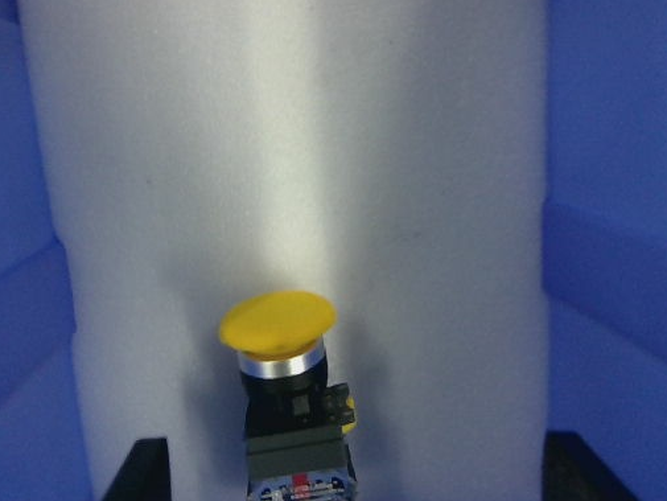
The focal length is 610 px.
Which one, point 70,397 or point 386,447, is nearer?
point 70,397

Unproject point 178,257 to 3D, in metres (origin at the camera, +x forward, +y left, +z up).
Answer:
(0.216, 0.055, -0.002)

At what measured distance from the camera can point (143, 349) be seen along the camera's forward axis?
0.22 metres

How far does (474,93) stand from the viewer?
21.4 cm

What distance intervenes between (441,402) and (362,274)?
59mm

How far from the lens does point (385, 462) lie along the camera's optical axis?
0.24m

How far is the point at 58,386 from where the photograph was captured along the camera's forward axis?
203mm

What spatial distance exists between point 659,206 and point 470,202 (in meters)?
0.07

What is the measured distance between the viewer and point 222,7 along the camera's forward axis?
201mm

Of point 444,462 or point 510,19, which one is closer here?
point 510,19

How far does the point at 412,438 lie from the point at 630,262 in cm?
10.7

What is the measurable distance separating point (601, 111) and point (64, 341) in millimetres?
188

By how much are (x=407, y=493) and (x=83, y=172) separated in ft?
0.56

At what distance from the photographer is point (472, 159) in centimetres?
21.9

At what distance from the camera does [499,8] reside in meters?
0.21

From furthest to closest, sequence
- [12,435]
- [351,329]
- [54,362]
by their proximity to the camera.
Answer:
[351,329] > [54,362] > [12,435]

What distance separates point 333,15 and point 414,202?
0.231 ft

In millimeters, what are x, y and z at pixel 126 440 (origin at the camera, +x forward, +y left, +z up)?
(228, 77, -71)

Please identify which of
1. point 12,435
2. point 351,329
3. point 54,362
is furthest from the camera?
point 351,329

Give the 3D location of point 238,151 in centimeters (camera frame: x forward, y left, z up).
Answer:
(21.1, 3.3, 3.4)

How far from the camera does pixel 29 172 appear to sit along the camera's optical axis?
0.19m

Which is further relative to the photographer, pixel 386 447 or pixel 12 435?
pixel 386 447

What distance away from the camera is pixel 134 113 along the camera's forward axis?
204mm
